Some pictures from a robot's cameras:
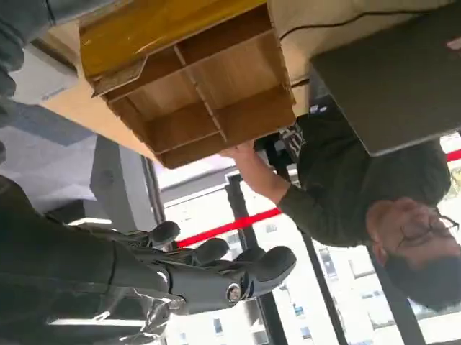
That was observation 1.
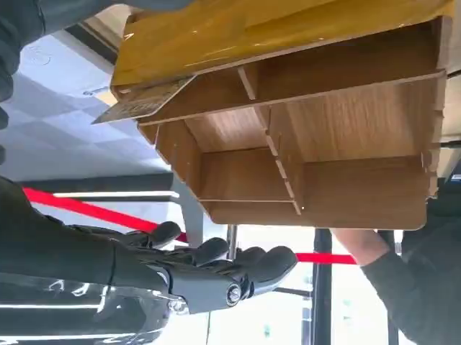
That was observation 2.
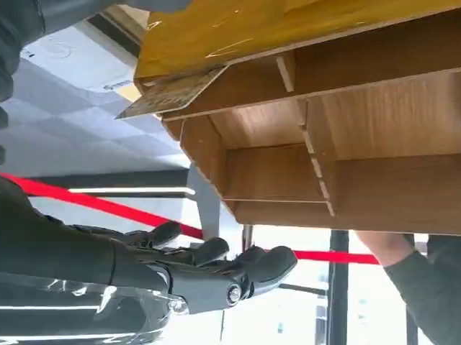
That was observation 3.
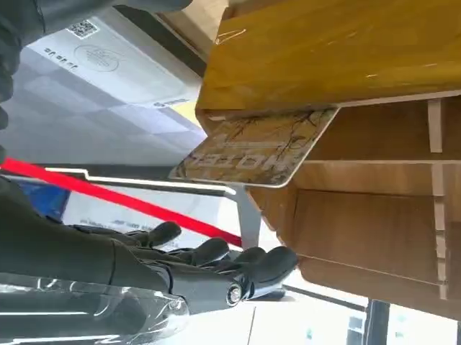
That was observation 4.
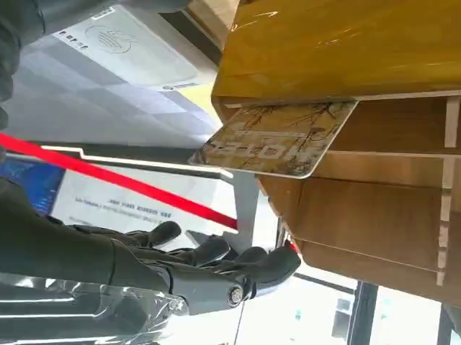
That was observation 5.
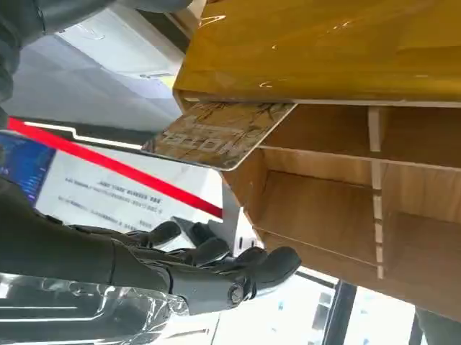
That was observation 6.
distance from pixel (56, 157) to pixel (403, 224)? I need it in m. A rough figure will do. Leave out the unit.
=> 4.7
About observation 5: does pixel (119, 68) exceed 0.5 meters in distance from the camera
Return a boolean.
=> false
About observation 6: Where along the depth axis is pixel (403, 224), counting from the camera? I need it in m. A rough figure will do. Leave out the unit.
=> 0.2
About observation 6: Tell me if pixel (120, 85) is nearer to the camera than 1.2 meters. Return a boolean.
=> false
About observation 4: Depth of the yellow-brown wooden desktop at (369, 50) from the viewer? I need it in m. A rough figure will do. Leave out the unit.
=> 0.1
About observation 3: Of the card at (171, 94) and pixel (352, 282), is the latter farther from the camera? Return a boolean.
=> true
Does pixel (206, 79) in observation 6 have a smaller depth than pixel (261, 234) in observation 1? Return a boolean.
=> true
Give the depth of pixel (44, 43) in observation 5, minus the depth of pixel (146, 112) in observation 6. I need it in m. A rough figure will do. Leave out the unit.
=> -1.1
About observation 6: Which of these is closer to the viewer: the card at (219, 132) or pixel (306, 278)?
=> card at (219, 132)
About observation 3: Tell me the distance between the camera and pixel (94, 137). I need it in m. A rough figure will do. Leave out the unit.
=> 2.7
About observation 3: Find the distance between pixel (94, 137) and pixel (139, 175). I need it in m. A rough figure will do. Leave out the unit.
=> 0.8
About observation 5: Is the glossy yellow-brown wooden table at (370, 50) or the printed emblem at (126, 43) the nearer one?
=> glossy yellow-brown wooden table
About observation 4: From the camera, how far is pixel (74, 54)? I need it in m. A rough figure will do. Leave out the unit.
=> 0.2
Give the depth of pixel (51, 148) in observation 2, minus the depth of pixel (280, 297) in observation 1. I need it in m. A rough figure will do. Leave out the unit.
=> -0.5
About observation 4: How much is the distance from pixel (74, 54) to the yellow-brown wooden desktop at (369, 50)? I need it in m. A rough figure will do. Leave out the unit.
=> 0.2
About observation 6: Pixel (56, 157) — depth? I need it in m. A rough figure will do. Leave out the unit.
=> 4.2
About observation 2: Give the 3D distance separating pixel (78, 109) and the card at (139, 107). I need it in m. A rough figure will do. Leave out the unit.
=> 2.2
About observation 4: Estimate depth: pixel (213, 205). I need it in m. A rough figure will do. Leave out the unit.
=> 2.9
